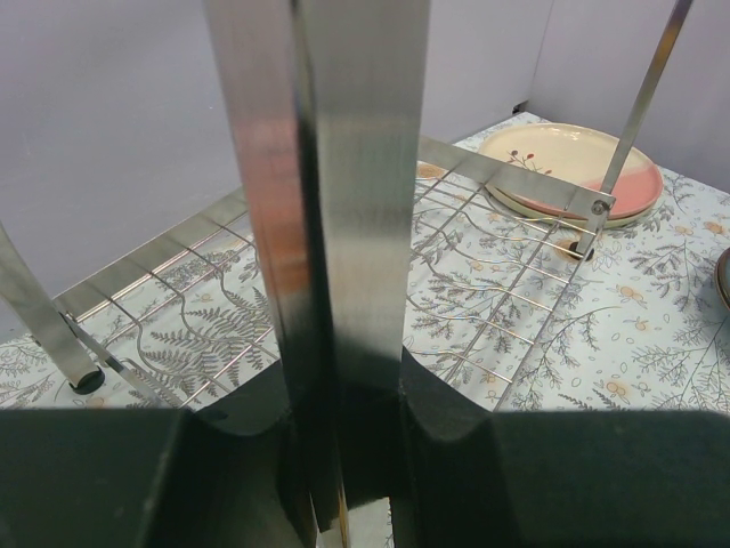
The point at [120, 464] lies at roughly 3.1 centimetres from the camera.
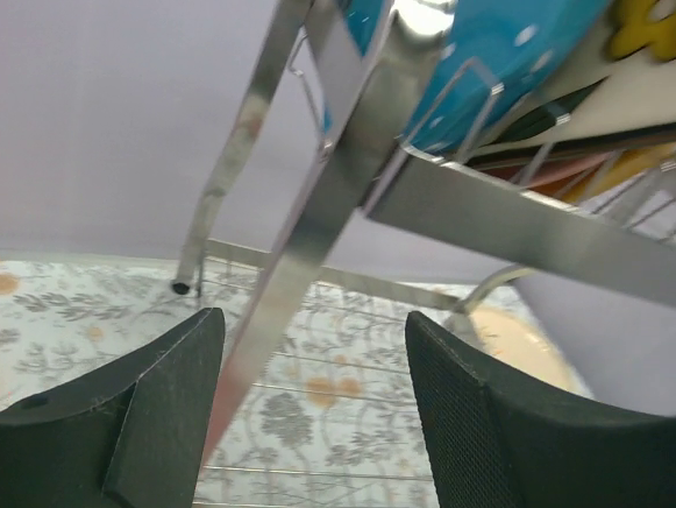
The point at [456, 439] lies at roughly 9.4 centimetres from the camera.
